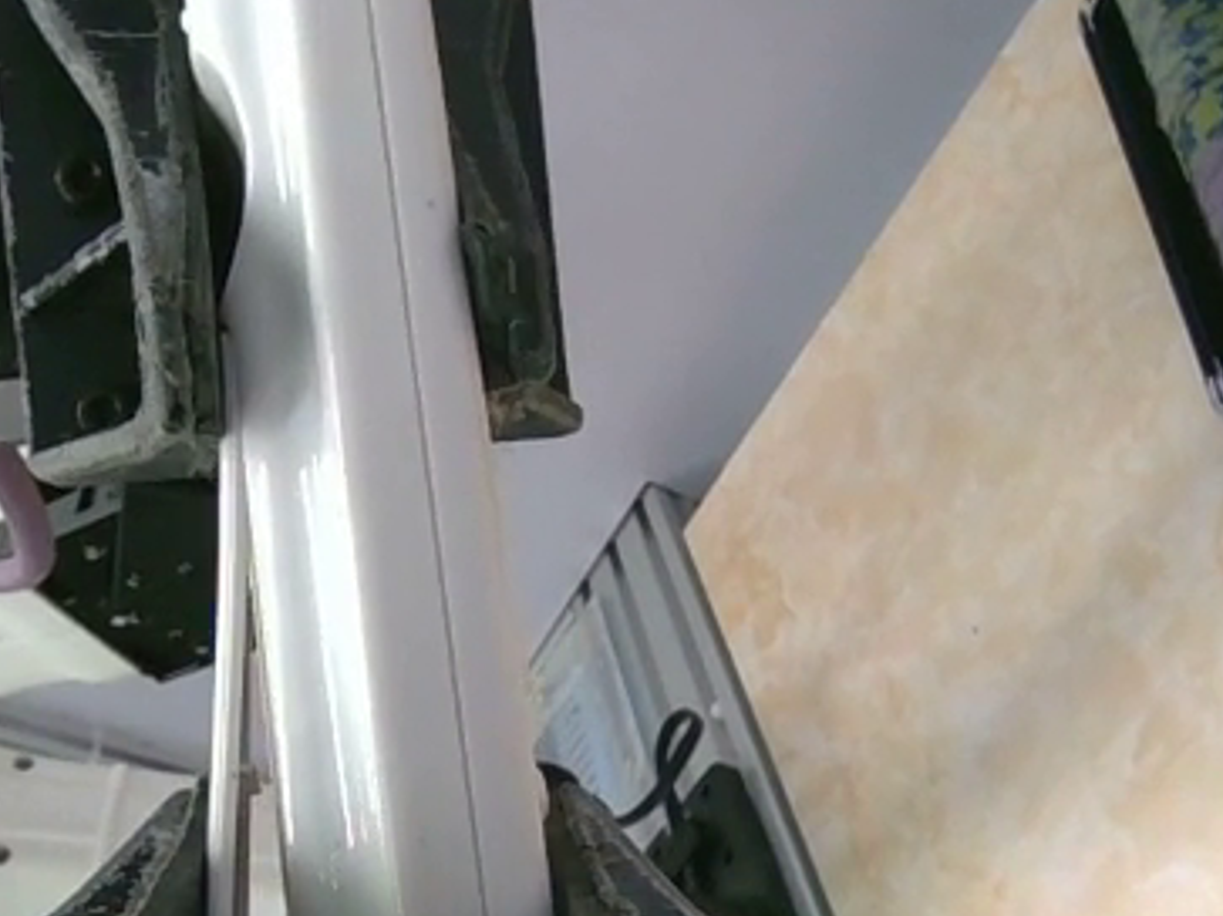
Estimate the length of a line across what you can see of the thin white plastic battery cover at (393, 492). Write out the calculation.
Actual size ≈ 2.1 cm
Opposite edges: (248, 507), (489, 483)
Size in the image = √((489 - 248)² + (507 - 483)²) = 242 px
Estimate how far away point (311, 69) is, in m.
0.124
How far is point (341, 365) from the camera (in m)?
0.118
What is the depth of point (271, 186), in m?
0.126
